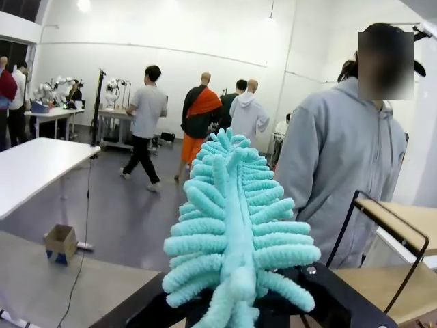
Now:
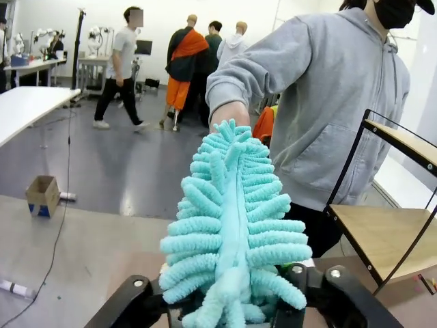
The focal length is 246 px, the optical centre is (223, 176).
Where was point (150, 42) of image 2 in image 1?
[166, 97]
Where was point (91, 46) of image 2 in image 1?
[108, 98]
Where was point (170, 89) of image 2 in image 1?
[185, 145]
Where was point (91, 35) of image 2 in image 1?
[108, 88]
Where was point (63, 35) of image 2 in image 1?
[82, 85]
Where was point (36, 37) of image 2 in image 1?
[56, 84]
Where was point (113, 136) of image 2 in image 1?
[130, 189]
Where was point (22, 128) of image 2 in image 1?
[47, 183]
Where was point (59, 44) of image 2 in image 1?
[77, 93]
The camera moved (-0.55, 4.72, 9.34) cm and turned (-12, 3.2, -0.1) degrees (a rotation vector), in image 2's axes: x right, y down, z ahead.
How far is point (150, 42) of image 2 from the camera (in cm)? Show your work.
Match in image 1: (166, 97)
Lens distortion: too large to triangulate
Depth by eye ≈ 449.5 cm
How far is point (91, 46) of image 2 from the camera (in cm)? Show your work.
Match in image 1: (108, 98)
Lens distortion: too large to triangulate
Depth by eye ≈ 436.0 cm
